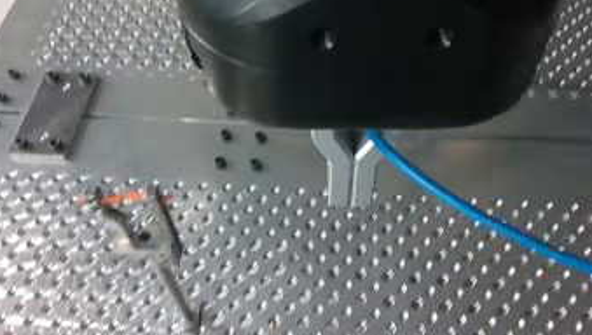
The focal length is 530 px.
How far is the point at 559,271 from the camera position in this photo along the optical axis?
388 mm

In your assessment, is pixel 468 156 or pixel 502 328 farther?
pixel 468 156

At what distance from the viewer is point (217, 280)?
1.280 ft

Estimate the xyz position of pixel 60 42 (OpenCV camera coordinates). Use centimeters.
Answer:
(-23.6, -12.5, 54.2)

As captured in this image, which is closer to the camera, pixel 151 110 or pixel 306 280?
pixel 306 280

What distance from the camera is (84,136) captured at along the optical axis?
0.47 m

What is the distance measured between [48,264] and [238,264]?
141 mm

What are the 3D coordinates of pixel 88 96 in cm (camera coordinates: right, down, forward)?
(-19.0, -6.5, 49.3)

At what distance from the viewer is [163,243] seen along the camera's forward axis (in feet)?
0.89

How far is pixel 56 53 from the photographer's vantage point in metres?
0.54

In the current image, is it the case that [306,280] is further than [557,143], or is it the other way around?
[557,143]

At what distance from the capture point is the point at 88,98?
1.615 ft

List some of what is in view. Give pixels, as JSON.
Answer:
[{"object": "tagged post", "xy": [144, 232]}]

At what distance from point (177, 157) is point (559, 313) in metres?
0.32

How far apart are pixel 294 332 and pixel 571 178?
0.26 metres

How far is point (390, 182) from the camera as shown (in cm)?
43.7

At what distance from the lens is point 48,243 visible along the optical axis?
1.346ft

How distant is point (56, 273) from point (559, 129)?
43.0 centimetres
